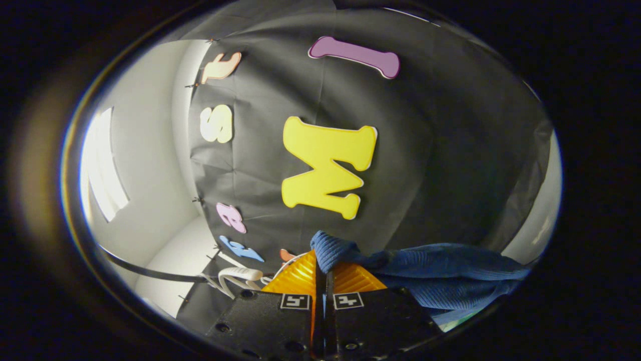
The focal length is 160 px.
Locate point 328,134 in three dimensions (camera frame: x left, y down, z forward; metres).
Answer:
(-0.018, -0.164, 0.443)

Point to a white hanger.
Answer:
(240, 275)

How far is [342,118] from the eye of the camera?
418 mm

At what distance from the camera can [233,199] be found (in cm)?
73.7

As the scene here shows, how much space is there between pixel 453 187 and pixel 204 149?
1.133m

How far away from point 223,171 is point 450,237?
107.7 cm

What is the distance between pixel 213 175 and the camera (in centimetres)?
73.3

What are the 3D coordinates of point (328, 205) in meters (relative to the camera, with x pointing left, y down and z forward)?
(-0.021, 0.083, 0.542)

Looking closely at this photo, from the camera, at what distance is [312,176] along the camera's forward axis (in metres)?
0.515

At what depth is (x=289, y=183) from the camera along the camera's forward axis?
1.830 ft

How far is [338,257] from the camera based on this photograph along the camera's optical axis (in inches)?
4.45

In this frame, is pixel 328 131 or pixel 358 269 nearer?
pixel 358 269

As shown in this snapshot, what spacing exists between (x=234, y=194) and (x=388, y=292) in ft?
2.659

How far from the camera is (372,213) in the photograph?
508 millimetres

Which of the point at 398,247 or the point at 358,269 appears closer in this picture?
the point at 358,269

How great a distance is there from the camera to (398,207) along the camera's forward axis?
0.471 metres

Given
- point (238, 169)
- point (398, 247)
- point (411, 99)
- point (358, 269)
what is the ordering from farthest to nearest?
point (238, 169) > point (398, 247) > point (411, 99) > point (358, 269)

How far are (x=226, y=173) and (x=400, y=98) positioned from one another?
790mm
